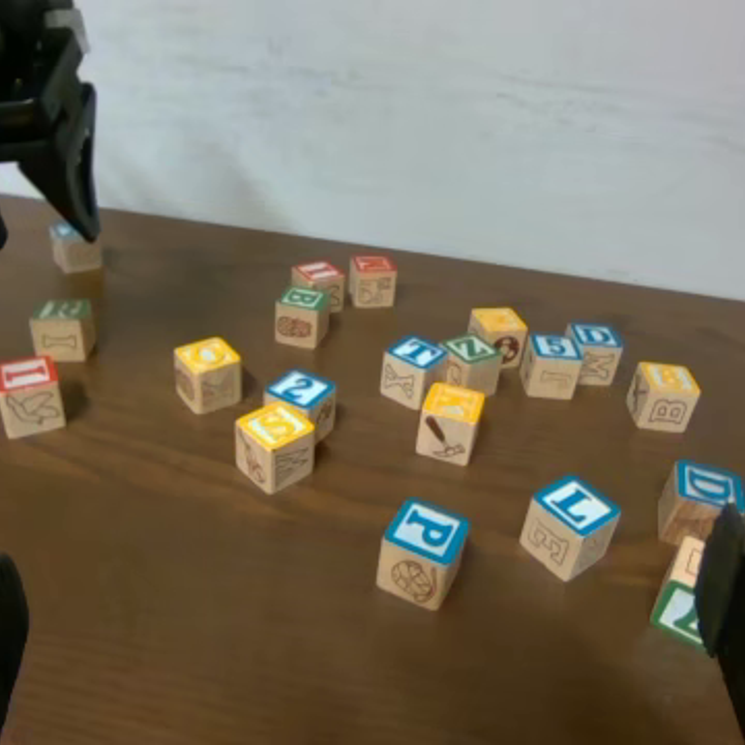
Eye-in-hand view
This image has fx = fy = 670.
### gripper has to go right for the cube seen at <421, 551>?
yes

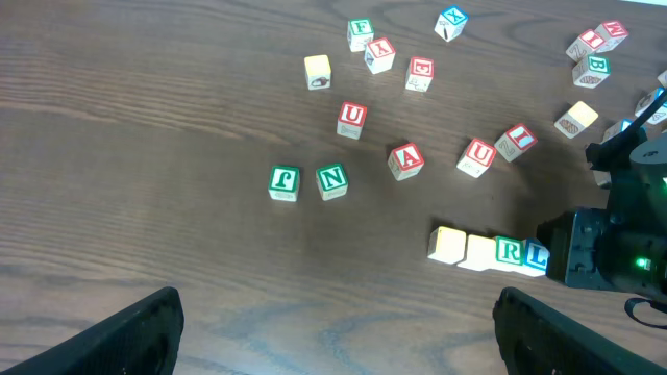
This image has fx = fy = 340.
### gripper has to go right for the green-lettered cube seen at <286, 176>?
no

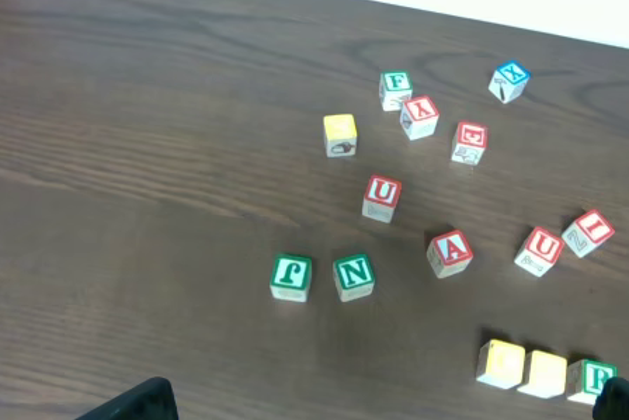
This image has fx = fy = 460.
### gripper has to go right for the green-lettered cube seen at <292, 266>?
no

